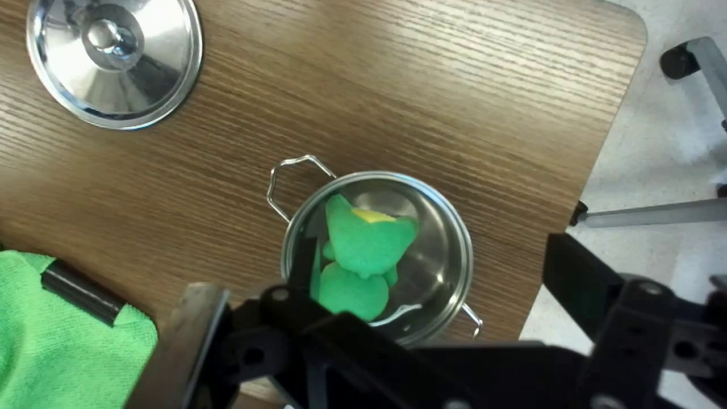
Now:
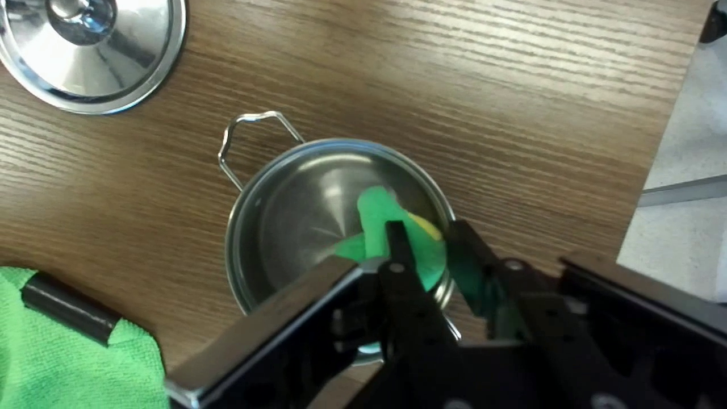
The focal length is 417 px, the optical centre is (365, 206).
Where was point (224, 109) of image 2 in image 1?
[228, 133]
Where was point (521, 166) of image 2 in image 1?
[471, 200]
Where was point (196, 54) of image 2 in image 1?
[208, 85]
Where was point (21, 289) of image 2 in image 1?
[42, 274]
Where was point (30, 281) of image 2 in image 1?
[50, 267]
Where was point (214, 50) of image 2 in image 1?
[224, 84]
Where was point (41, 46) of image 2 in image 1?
[76, 69]
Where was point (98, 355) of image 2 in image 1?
[103, 334]
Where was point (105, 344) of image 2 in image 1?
[111, 324]
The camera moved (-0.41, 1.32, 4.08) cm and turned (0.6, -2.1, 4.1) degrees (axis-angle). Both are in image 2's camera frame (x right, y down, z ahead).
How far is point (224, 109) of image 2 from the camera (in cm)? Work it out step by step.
Same point in image 1: (228, 133)
Lens distortion: small
Without the rotation = (228, 133) rotated by (-0.6, 2.1, -4.1) degrees = (240, 148)
Parallax in y = 148 − 109 = 39 px
Pixels from centre = 148 − 206 = -58 px
Depth = (focal length × move down − pixels from centre × move ahead) / parallax = (417 × 1.32 − (-58) × 4.08) / 39 = (550.44 − (-236.64)) / 39 = 787.08 / 39 = 20.2 cm
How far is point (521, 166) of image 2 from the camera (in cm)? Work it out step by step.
Same point in image 1: (471, 200)
Lens distortion: small
Without the rotation = (471, 200) rotated by (-0.6, 2.1, -4.1) degrees = (487, 196)
Parallax in x = 487 − 521 = -34 px
Pixels from centre = 487 − 365 = 122 px
Depth = (focal length × move right − pixels from centre × move ahead) / parallax = (417 × (-0.41) − 122 × 4.08) / (-34) = (-170.97 − 497.76) / (-34) = -668.73 / (-34) = 19.7 cm
